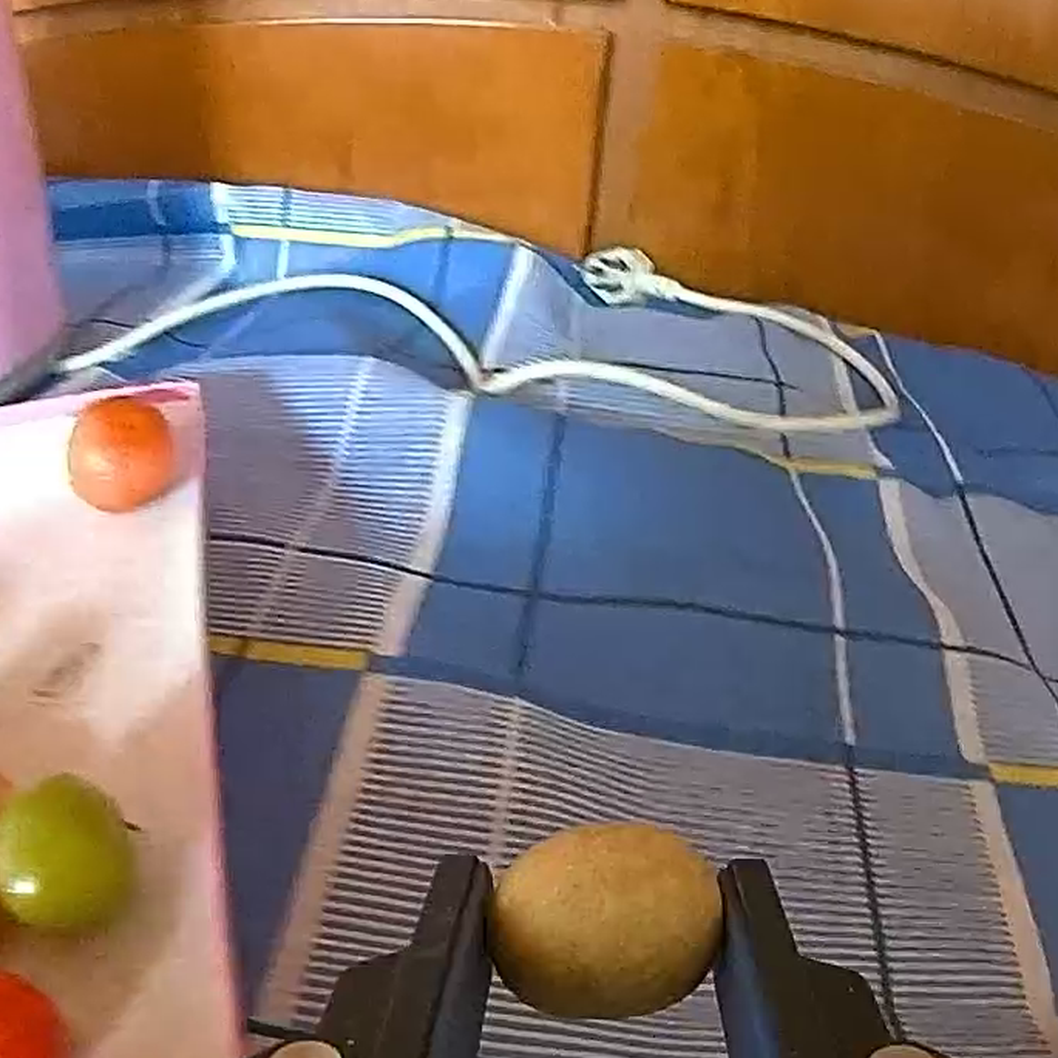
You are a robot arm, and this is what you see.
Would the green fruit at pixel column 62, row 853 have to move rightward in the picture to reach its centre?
yes
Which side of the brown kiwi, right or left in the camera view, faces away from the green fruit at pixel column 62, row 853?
right
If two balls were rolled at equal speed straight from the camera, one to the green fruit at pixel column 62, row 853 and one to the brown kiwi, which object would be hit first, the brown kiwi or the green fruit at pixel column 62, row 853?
the brown kiwi
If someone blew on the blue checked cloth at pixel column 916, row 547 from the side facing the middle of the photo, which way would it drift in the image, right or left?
right
